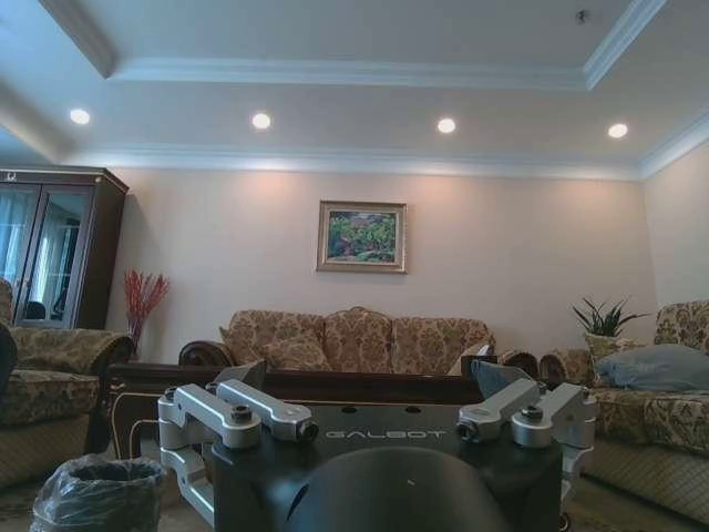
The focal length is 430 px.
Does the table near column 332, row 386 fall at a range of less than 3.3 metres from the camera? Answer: yes
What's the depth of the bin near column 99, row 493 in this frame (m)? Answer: Close to 0.92 metres.
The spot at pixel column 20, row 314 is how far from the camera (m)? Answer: 3.28 metres or so.
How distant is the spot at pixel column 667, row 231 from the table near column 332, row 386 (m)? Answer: That's roughly 3.54 metres.
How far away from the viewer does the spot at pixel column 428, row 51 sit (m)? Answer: Depth: 2.92 metres.
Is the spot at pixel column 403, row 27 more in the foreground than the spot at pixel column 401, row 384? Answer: no
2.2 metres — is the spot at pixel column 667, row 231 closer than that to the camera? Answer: no
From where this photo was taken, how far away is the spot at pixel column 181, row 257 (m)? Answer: Its depth is about 3.83 metres.
